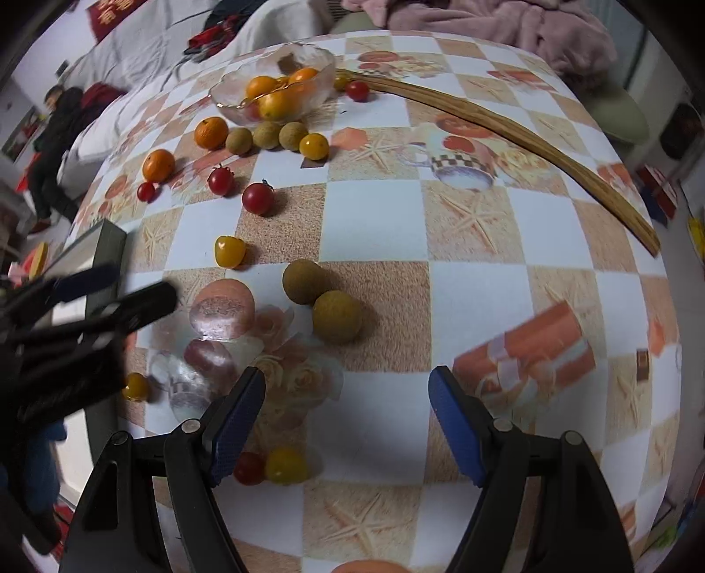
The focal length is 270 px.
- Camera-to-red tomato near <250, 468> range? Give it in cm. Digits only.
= 11.8
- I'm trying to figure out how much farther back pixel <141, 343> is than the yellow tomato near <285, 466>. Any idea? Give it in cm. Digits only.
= 5.3
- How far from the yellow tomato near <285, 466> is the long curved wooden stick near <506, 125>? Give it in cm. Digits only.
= 29.3
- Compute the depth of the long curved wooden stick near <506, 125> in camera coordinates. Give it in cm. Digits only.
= 16.7
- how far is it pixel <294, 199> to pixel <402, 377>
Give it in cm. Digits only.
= 13.8
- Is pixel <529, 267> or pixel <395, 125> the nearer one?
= pixel <529, 267>
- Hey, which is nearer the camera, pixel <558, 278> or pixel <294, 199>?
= pixel <558, 278>
